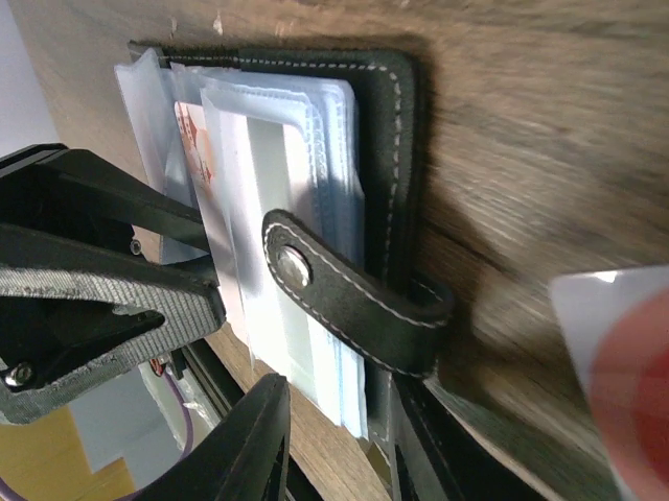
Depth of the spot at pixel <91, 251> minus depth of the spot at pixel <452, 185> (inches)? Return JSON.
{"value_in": 1.5}

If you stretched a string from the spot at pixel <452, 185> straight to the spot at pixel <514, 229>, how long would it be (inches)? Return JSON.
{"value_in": 0.5}

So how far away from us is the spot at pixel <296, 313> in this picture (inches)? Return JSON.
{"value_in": 4.4}

